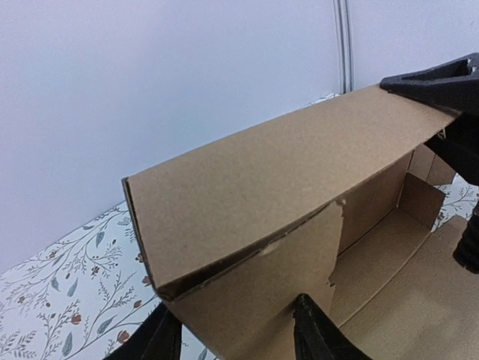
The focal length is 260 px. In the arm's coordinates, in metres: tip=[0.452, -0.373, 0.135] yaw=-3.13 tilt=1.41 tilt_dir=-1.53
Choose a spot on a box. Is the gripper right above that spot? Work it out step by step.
Box: at (316, 202)
Spot straight below the gripper: (238, 308)
Offset right in the image ≈ 0.031 m
Offset up in the image ≈ 0.009 m
Image right, in the arm's axes = (cos(yaw), sin(yaw)) = (cos(-3.13), sin(-3.13)) = (-1.000, -0.012)
Image up, in the arm's axes = (-sin(yaw), cos(yaw)) = (0.012, -1.000)
Move = offset right * image right + offset up * image up = 0.031 * (-1.000, -0.012) + 0.009 * (0.012, -1.000) = (-0.031, -0.009) m
Target = tip + move = (0.452, -0.373) + (-0.031, -0.009) = (0.421, -0.382) m
Distance to move = sqrt((-0.031)^2 + (-0.009)^2) = 0.032 m
Lined up (within 0.02 m)? 0.032 >= 0.02, so no
